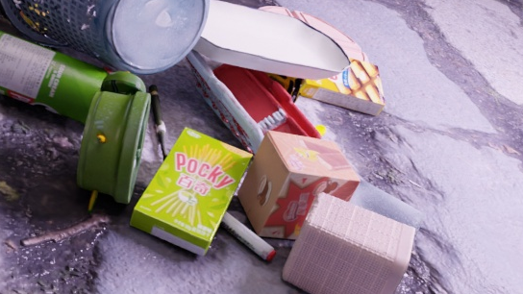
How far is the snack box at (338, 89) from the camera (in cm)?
136.6
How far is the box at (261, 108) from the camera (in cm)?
113.5
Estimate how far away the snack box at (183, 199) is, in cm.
94.7
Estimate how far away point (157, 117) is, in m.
1.070
